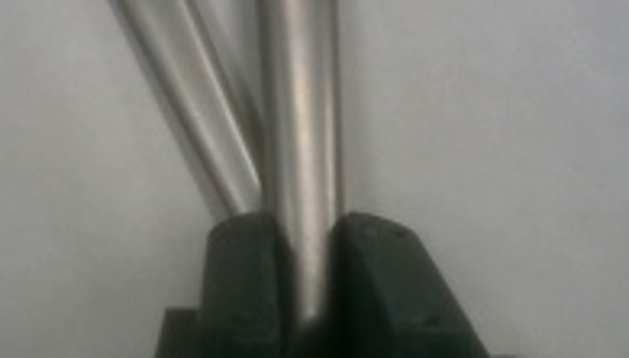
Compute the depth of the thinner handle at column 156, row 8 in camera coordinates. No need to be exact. Approx. 12 centimetres
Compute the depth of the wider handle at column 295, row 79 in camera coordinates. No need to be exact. Approx. 10 centimetres
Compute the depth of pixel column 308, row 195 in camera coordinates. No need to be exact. Approx. 10 centimetres
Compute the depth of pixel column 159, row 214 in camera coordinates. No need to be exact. Approx. 11 centimetres
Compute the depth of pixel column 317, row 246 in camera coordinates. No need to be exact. Approx. 9 centimetres
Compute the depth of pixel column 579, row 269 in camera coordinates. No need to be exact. Approx. 12 centimetres
